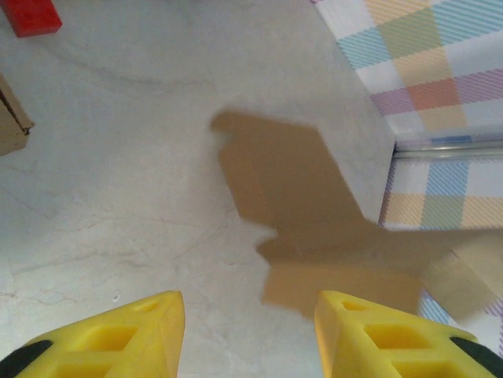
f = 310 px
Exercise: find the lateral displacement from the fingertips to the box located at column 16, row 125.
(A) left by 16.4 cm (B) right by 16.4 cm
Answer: (A)
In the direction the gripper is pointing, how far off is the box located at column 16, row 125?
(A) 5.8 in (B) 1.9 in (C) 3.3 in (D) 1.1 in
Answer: (A)
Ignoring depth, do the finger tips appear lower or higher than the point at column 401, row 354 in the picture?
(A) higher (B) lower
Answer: (A)
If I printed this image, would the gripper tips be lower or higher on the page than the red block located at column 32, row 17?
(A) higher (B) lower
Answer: (B)
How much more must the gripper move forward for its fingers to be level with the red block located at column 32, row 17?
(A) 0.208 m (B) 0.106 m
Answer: (A)
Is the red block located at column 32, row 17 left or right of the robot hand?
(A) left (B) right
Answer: (A)
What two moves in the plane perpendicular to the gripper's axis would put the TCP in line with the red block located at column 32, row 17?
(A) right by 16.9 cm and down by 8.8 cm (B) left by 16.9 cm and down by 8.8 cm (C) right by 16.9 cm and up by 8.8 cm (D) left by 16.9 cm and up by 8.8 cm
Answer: (D)
